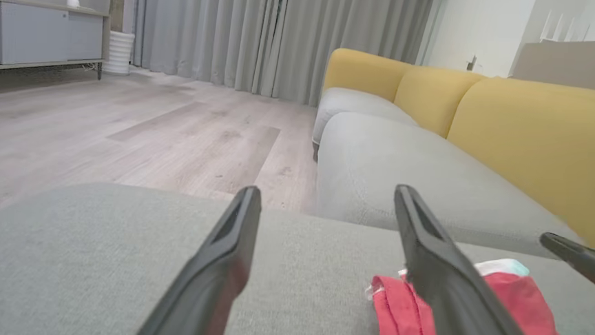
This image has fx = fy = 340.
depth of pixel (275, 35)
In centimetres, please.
351.1 cm.
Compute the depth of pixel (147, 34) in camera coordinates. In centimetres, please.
354.3 cm.
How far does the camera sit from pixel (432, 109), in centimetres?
185.9 cm.
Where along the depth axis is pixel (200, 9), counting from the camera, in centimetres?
346.3 cm.
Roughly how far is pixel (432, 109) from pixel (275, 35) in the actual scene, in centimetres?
218.5 cm.
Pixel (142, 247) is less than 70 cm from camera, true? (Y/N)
Y.
